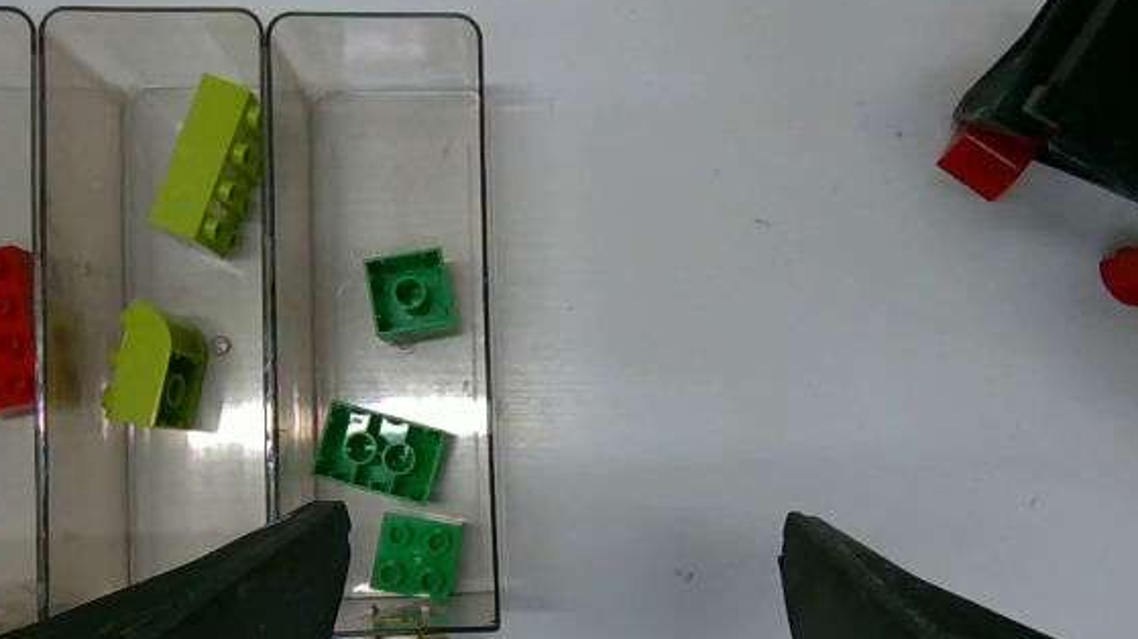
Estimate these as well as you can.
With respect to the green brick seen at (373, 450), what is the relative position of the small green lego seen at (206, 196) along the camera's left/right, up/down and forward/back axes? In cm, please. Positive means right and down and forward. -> (-6.1, -9.9, -1.6)
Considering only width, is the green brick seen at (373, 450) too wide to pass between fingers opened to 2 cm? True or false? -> True.
